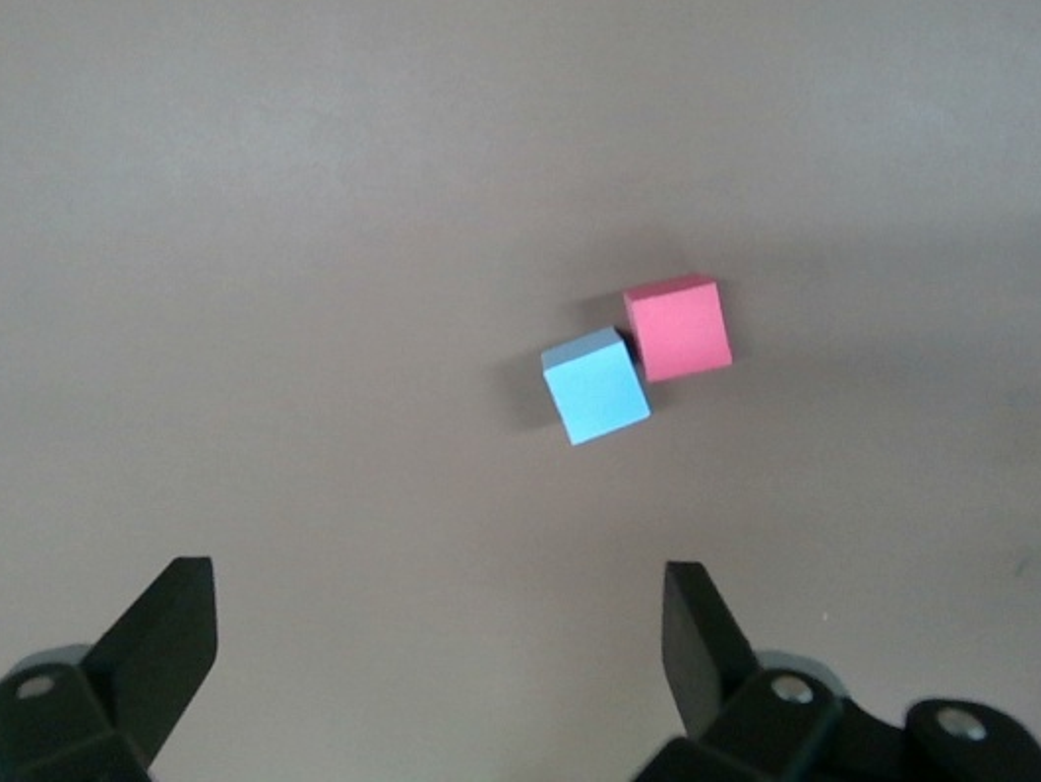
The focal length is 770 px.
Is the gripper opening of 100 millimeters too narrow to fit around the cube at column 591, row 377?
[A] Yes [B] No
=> B
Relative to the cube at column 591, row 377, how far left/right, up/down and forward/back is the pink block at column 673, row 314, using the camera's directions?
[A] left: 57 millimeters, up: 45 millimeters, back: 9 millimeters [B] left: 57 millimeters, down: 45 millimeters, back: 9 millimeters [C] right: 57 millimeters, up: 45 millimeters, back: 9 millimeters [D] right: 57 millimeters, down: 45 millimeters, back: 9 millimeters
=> C
